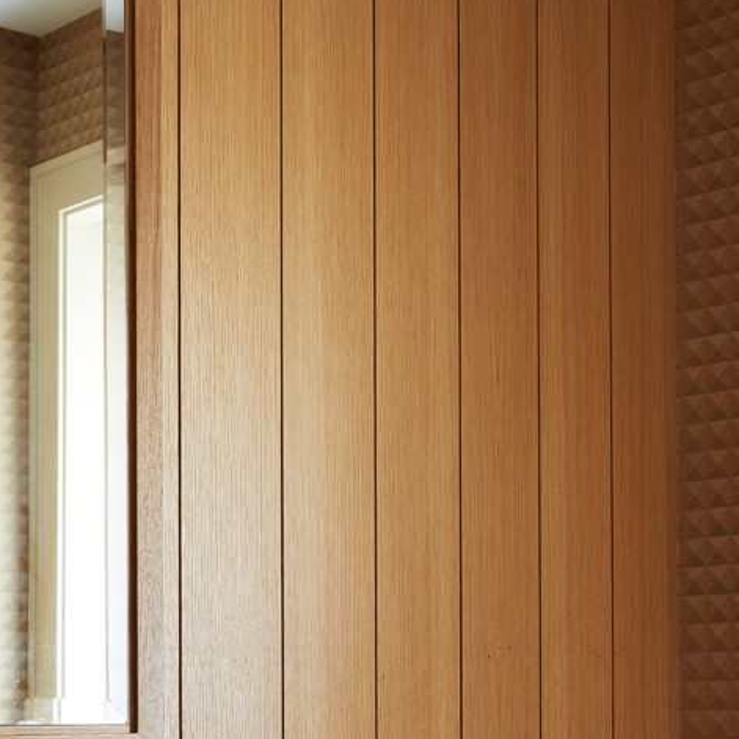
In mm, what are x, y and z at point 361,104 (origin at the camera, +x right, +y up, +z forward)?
(-10, 346, 2314)

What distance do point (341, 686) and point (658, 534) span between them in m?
0.69

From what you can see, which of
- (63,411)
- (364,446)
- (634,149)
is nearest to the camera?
(63,411)

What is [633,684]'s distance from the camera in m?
2.55

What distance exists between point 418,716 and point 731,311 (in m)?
0.83

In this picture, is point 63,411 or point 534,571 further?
point 534,571

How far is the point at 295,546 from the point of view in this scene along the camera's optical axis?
2.14 m

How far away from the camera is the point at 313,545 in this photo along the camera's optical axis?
7.10ft

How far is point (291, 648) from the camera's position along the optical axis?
2.11 m

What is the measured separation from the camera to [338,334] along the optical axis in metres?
2.24

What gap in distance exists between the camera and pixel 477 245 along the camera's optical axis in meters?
2.43

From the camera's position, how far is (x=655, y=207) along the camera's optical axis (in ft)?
8.91

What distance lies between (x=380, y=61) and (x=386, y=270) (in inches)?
11.0

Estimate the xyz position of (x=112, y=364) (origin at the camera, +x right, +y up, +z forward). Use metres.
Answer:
(-0.29, 0.00, 1.95)

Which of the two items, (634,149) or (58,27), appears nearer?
(58,27)

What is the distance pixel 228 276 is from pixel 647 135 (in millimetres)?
886

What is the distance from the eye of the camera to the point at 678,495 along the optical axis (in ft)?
8.80

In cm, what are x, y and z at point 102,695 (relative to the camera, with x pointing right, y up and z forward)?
(-29, -35, 187)

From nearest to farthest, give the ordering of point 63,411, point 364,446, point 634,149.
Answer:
point 63,411
point 364,446
point 634,149

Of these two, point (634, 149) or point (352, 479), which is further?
point (634, 149)

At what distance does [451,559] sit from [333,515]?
0.71 ft

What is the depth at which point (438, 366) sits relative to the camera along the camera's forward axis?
2355mm

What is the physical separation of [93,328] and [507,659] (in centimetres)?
80
